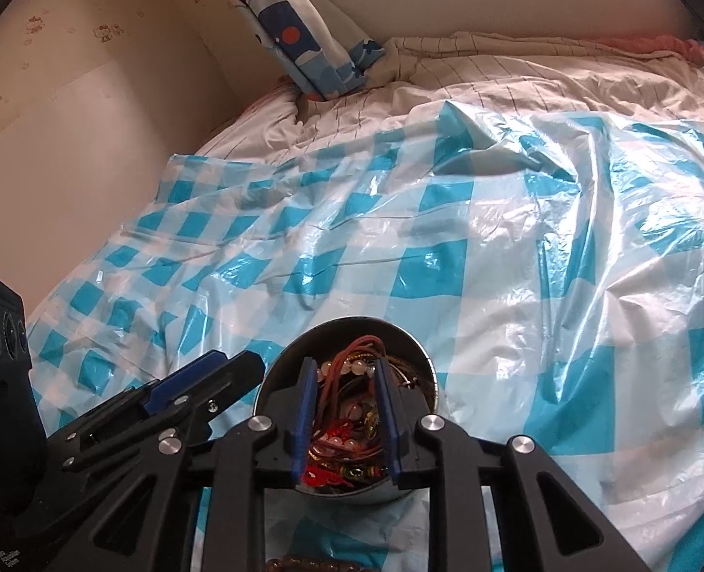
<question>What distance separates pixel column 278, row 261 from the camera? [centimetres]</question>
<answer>Along the camera's viewing axis, pixel column 278, row 261 is 32.3 centimetres out.</answer>
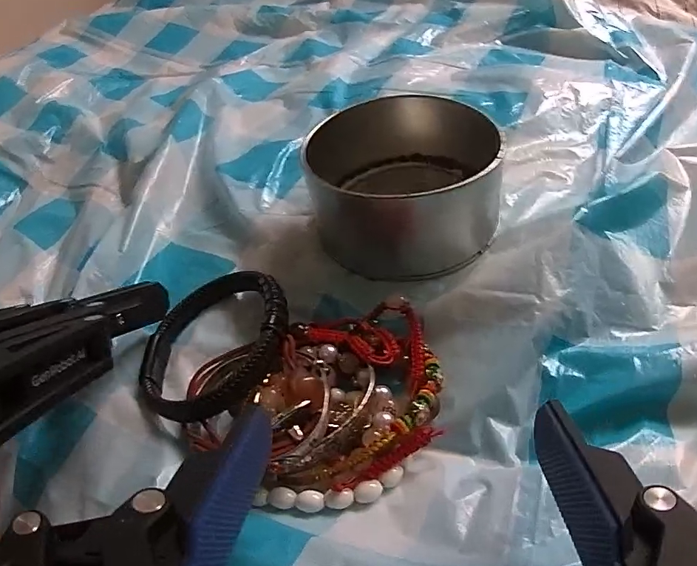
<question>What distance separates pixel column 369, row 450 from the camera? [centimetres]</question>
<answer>Along the camera's viewing axis, pixel column 369, row 450 is 14.3 centimetres out.</answer>
